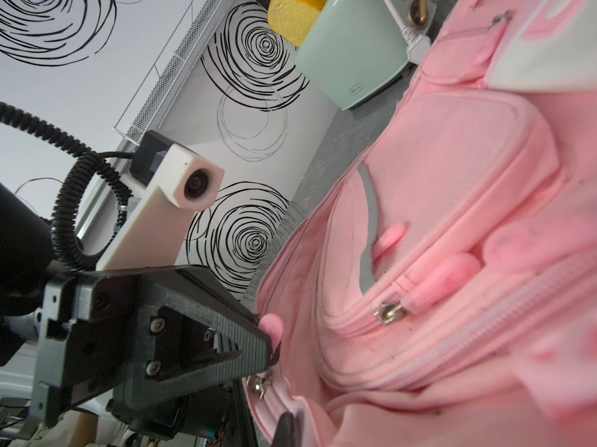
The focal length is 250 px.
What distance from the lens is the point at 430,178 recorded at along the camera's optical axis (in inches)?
5.33

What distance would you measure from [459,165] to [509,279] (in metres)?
0.060

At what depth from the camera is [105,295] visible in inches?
5.16

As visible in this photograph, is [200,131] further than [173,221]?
Yes

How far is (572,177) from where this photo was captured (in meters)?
0.088

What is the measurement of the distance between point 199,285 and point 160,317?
24 millimetres

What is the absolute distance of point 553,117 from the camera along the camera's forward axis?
10.3cm

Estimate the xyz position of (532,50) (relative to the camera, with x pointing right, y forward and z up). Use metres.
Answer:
(0.107, 0.114, 0.074)

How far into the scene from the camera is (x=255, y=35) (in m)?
0.662

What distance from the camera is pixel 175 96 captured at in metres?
0.593

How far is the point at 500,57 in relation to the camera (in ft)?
0.433

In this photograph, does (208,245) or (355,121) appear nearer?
(355,121)

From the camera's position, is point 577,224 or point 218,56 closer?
point 577,224

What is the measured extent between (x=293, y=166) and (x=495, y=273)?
2.186 ft

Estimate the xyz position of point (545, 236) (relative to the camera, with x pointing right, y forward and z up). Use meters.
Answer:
(0.073, 0.072, -0.004)

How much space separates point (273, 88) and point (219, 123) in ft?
0.573

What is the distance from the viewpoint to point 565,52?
10.2 cm
